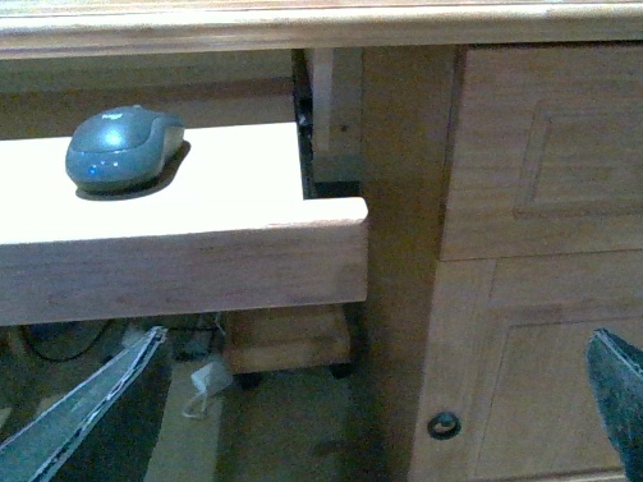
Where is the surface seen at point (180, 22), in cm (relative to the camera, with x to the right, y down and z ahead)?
(-8.8, -13.8, 31.8)

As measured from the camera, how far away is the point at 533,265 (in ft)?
1.62

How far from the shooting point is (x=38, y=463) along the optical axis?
67 millimetres

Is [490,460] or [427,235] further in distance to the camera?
[490,460]

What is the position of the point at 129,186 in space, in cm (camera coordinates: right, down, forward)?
(-10.4, -3.0, 27.7)

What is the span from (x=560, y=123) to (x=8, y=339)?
1.25 metres

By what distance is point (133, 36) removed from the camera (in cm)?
31.8

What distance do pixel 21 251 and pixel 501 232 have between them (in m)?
0.39

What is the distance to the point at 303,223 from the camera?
223 millimetres

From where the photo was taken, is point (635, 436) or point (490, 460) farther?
point (490, 460)

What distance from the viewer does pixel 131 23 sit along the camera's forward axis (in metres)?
0.32

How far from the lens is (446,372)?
57.5cm

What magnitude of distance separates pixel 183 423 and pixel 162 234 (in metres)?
0.86

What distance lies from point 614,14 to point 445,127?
14.4 centimetres

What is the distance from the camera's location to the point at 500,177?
43.5 cm

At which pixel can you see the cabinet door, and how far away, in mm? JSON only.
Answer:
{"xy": [524, 367], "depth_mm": 580}

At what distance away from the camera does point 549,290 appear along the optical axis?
51.6cm
